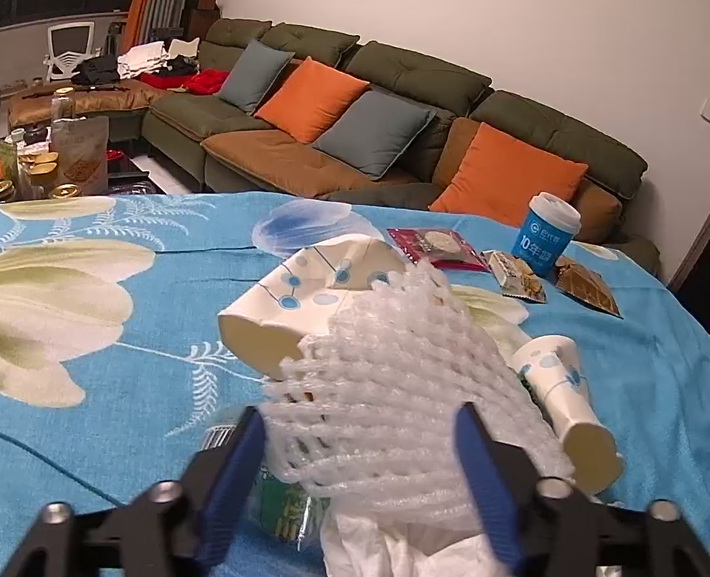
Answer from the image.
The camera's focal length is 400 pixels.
Please report the distance between the lens and the spot at pixel (117, 489). A rough figure will do.
=> About 5 inches.
What's the length of the vector from the spot at pixel (74, 242) to the spot at pixel (122, 460)? A rough figure will do.
=> About 8 inches.
Which is the more distant of the spot at pixel (82, 202) and the spot at pixel (122, 460)?
=> The spot at pixel (82, 202).
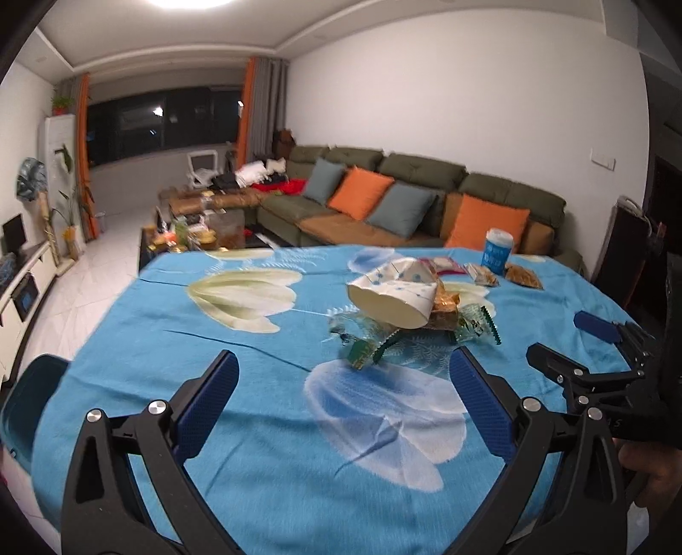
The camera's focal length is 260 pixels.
Please report the distance between the lens and the spot at pixel (195, 322). A rough figure will do.
=> About 11 inches.
What's the length of the vector from the spot at pixel (366, 320) to the spot at pixel (280, 196)? A rough figure will do.
=> About 93 inches.
Which is the more distant of the spot at pixel (366, 320) and the spot at pixel (302, 181)?
=> The spot at pixel (302, 181).
